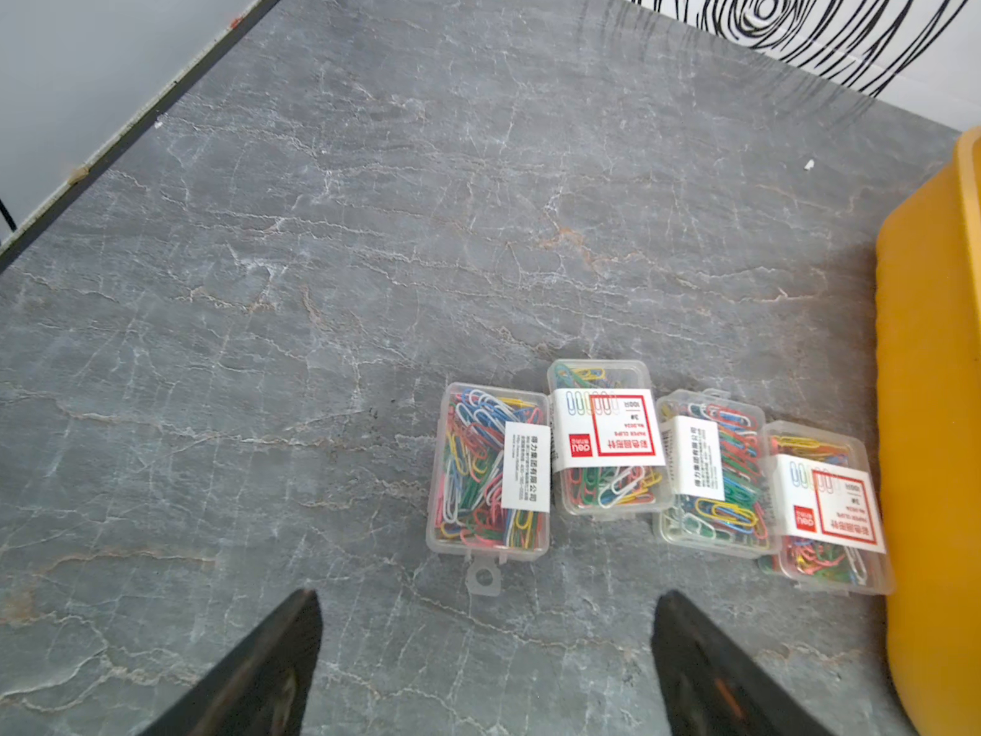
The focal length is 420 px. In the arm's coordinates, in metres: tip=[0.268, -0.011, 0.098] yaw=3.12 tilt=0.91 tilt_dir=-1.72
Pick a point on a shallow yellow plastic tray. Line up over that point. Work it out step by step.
Shallow yellow plastic tray: at (973, 634)
Going straight down, the gripper lands at: (452, 588)
Offset right in the picture ≈ 0.190 m
Offset up in the picture ≈ -0.013 m
Picture right, in the arm's axes = (cos(yaw), sin(yaw)) = (cos(3.12), sin(3.12)) = (-1.000, 0.022)
Picture up, in the arm's axes = (-sin(yaw), cos(yaw)) = (-0.022, -1.000)
Move = offset right · picture right + offset up · picture up = 0.190 · (-1.000, 0.022) + (-0.013) · (-0.022, -1.000) = (-0.190, 0.017) m
Target = tip + move = (0.268, -0.011) + (-0.190, 0.017) = (0.078, 0.006) m
Distance to move = √((-0.190)² + 0.017²) = 0.191 m
Lined up before the move (within 0.02 m)? 0.191 ≥ 0.02, so no
